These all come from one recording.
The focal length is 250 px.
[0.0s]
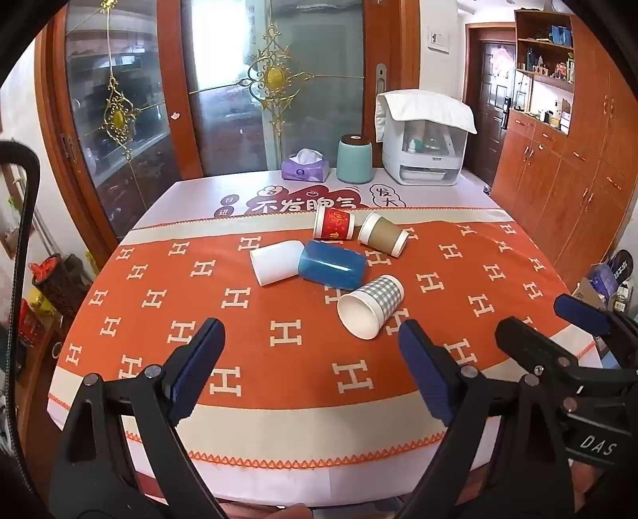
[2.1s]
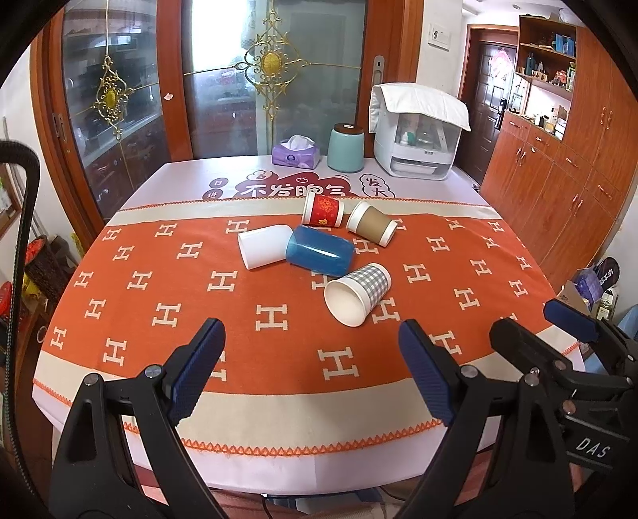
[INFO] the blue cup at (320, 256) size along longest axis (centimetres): 10.7
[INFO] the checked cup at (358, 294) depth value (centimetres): 30.7
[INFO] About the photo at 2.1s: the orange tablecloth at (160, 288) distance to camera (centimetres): 36.9
